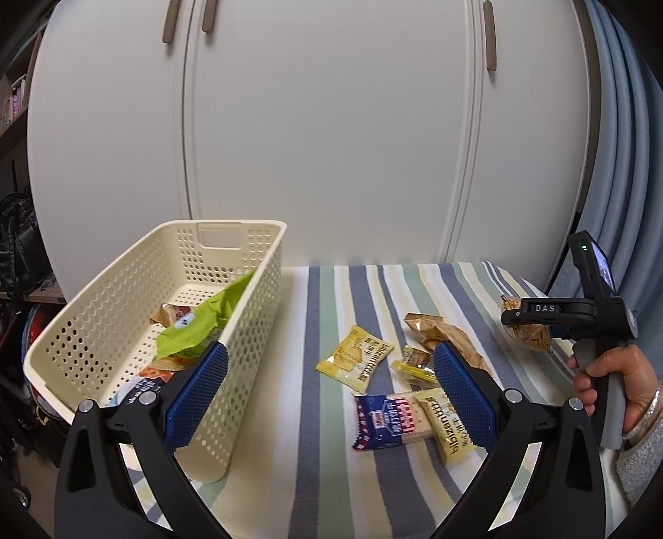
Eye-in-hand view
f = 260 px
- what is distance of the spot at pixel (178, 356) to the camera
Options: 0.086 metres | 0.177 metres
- 0.177 metres
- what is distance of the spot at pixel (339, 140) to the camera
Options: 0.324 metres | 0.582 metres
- 0.324 metres
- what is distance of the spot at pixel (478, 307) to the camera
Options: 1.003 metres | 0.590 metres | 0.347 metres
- 0.347 metres
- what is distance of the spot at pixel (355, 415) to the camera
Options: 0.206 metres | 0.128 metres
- 0.206 metres
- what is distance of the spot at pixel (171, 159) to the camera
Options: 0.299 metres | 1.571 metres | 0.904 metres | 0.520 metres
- 0.299 metres
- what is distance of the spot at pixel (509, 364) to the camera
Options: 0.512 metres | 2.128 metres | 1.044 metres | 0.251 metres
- 0.251 metres
